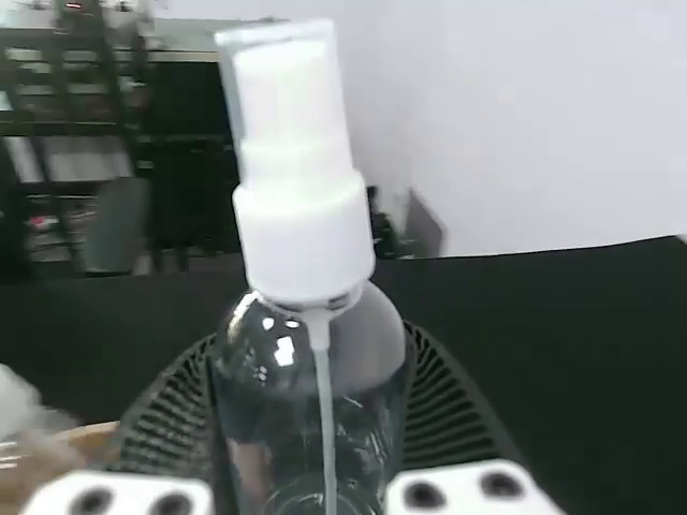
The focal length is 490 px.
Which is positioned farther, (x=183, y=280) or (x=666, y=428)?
(x=183, y=280)

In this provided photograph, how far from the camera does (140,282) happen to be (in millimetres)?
413

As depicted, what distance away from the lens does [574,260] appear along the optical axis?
411mm

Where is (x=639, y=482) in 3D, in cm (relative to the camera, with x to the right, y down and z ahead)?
(16.3, 12.3, 26.1)

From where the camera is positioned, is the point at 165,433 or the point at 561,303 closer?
the point at 165,433

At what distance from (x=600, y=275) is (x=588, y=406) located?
135 millimetres

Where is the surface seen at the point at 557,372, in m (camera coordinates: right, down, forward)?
(0.146, 0.078, 0.322)

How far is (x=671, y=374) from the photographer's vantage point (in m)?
0.315

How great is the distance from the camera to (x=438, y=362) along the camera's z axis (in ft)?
0.347

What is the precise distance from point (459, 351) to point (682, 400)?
0.135 meters

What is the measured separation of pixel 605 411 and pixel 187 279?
32.2cm

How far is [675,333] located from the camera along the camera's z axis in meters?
0.343

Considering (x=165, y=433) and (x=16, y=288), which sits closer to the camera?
(x=165, y=433)

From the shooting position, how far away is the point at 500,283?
392mm

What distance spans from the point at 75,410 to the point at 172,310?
0.099 metres

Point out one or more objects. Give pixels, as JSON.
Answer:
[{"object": "bottle", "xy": [306, 366]}]

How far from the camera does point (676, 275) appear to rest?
0.392m

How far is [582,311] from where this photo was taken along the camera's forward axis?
1.197 feet
